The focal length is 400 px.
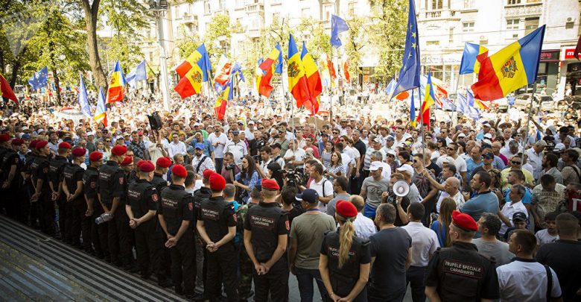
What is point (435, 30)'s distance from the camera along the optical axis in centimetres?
4353

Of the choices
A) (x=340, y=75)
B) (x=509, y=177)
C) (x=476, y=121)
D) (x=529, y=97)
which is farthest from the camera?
(x=340, y=75)

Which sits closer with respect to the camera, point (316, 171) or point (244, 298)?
point (244, 298)

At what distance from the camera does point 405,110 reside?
27.5m

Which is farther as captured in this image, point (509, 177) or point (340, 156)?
point (340, 156)

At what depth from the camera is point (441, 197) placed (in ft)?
21.6

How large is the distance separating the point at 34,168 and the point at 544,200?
9.54 metres

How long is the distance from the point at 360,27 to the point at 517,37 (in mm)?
16742

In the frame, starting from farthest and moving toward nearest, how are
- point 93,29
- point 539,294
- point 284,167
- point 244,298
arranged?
point 93,29
point 284,167
point 244,298
point 539,294

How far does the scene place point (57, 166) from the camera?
25.7 feet

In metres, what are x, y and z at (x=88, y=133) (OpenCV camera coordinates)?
(-6.99, -0.62, 13.69)

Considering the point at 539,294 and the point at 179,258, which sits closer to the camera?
the point at 539,294

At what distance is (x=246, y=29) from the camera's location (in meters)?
52.7

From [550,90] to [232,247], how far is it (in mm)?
43627

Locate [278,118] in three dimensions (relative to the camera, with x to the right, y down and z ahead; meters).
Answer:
(-0.56, -1.55, 19.12)

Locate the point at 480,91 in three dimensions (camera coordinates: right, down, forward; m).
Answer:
(4.05, -1.27, 8.42)

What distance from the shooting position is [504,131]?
11023 millimetres

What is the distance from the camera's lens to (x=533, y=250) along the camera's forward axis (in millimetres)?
3998

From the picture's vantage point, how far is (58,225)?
8.97 m

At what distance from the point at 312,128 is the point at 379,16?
25492 millimetres

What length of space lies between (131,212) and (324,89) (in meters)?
34.7

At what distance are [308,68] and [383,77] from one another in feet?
96.8

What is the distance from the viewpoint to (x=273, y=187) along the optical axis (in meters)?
4.84
